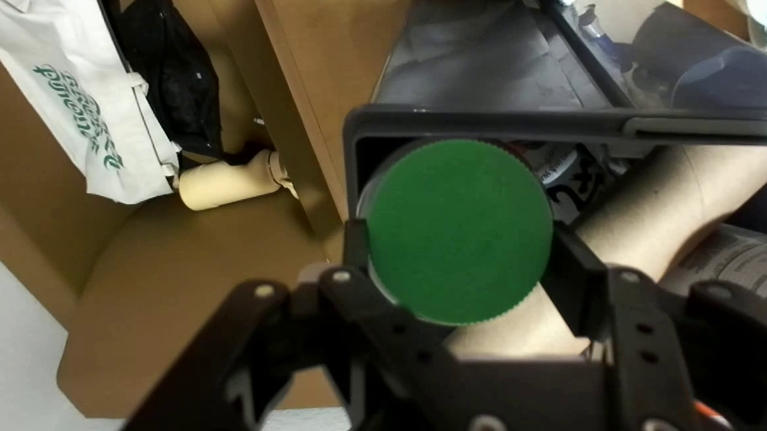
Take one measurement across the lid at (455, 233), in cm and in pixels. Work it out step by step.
Physical span ≈ 6.0 cm
Opposite edges: (455, 138), (455, 326)
Span in the image = 326 - 138 = 188 px
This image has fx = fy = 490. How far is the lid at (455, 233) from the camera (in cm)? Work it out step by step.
Depth = focal length * physical span / span in the image = 490 * 6.0 / 188 = 15.6 cm
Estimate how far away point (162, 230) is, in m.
1.062
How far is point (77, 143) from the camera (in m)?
1.003
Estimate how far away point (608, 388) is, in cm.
8.4
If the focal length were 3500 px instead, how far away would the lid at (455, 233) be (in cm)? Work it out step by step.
Depth = focal length * physical span / span in the image = 3500 * 6.0 / 188 = 111.7 cm
